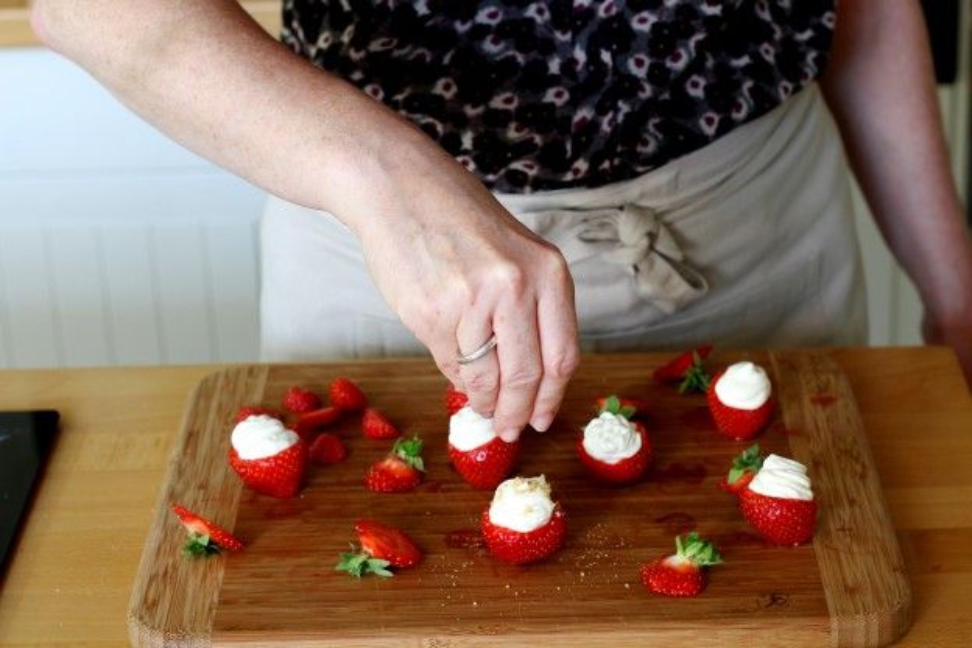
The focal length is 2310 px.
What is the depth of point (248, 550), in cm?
120.8
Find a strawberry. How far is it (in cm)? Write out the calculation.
Pixel: (524, 539)
Opposite edges: (521, 563), (527, 478)
Size in the image = √((527 − 521)² + (563 − 478)²) = 85 px
Physical size ≈ 4.3 cm
Depth = focal length × physical size / size in the image = 2310 × 4.3 / 85 = 116.9 cm
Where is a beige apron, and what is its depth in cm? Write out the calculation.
Pixel: (630, 254)
Opposite edges: (260, 301), (849, 226)
Size in the image = √((849 − 260)² + (301 − 226)²) = 594 px
Physical size ≈ 37.9 cm
Depth = focal length × physical size / size in the image = 2310 × 37.9 / 594 = 147.4 cm
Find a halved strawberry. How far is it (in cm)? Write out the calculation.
Pixel: (379, 550)
Opposite edges: (341, 556), (416, 545)
Size in the image = √((416 − 341)² + (556 − 545)²) = 76 px
Physical size ≈ 3.9 cm
Depth = focal length × physical size / size in the image = 2310 × 3.9 / 76 = 118.5 cm
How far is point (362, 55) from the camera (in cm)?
137.8
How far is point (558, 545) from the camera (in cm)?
120.0
